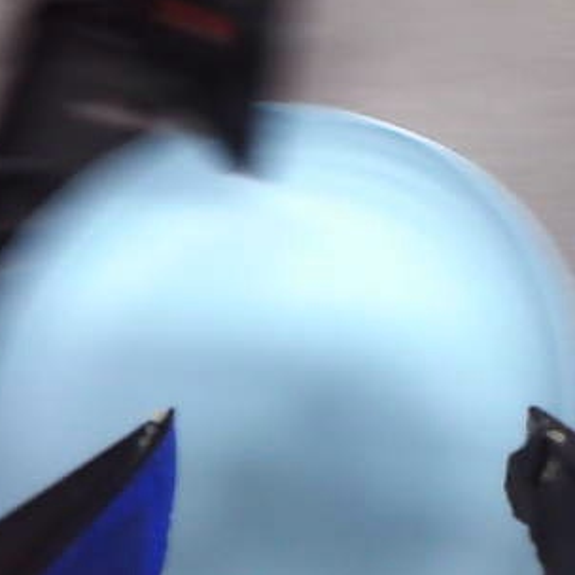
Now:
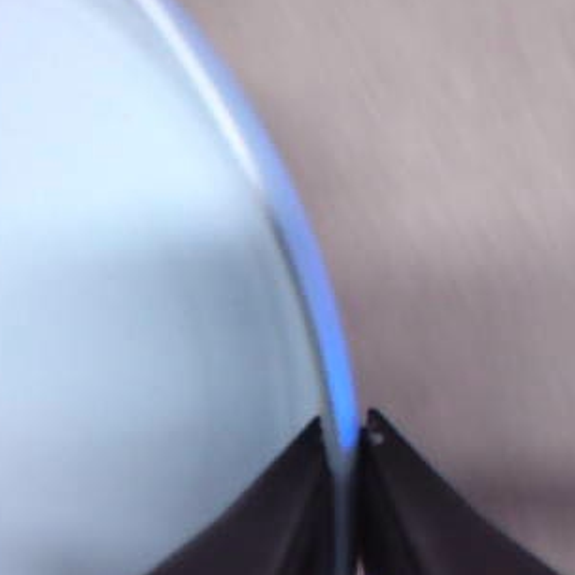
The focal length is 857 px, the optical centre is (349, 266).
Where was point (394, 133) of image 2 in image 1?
[518, 29]
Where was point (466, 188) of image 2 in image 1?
[574, 75]
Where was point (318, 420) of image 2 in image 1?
on the gripper
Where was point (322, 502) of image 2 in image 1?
on the gripper
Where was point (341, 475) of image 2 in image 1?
on the gripper
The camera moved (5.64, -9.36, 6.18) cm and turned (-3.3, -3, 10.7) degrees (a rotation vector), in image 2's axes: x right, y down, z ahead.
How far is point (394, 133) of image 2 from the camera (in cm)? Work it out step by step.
Same point in image 1: (518, 29)
Lens distortion: small
With the camera's turn undone = (518, 29) rotated by (3.3, 3, -10.7) degrees = (515, -60)
Parallax in y = -60 - 133 = -193 px
Pixels from centre = -60 - 266 = -326 px
Depth = (focal length · move down - pixels from centre · move ahead) / parallax = (857 · (-9.36) - (-326) · 6.18) / (-193) = (-8021.52 - (-2014.68)) / (-193) = -6006.84 / (-193) = 31.1 cm
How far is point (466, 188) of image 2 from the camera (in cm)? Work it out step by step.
Same point in image 1: (574, 75)
Lens distortion: small
With the camera's turn undone = (574, 75) rotated by (3.3, 3, -10.7) degrees = (581, -25)
Parallax in y = -25 - 188 = -213 px
Pixels from centre = -25 - 266 = -291 px
Depth = (focal length · move down - pixels from centre · move ahead) / parallax = (857 · (-9.36) - (-291) · 6.18) / (-213) = (-8021.52 - (-1798.38)) / (-213) = -6223.14 / (-213) = 29.2 cm
